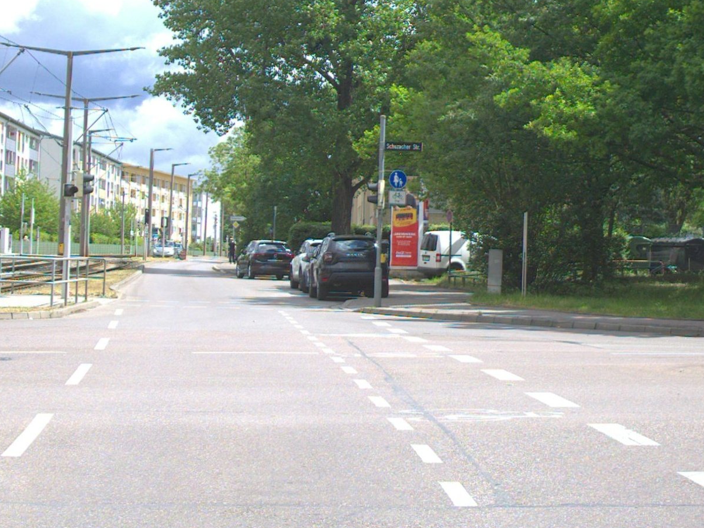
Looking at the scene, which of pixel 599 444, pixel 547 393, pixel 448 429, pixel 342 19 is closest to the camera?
pixel 599 444

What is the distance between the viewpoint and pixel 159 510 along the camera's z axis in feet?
33.8

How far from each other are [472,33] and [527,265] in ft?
21.7

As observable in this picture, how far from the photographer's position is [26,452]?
503 inches

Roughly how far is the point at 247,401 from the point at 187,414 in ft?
3.85

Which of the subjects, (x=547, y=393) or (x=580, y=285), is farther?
(x=580, y=285)

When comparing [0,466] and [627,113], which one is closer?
[0,466]

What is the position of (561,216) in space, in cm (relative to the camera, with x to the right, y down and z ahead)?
(514, -116, 4921)

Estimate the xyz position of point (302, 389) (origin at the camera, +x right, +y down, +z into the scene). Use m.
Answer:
(-0.45, 1.14, 18.33)

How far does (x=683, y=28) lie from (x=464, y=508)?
32.2 m

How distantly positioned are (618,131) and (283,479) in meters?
33.6

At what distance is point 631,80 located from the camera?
4274 centimetres

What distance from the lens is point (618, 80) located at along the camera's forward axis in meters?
42.2

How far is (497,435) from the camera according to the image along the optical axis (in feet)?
47.4

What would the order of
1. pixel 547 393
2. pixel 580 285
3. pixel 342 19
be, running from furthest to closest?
pixel 342 19 → pixel 580 285 → pixel 547 393

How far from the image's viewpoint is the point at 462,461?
502 inches

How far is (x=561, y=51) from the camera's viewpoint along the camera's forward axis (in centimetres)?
4775

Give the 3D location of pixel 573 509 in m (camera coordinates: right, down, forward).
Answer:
(1.16, 1.28, 10.50)

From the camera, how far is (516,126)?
4529 cm

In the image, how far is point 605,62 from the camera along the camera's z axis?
47790mm

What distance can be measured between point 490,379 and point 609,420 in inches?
161

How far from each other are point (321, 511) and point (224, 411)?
18.6 ft

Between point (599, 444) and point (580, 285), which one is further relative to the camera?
point (580, 285)
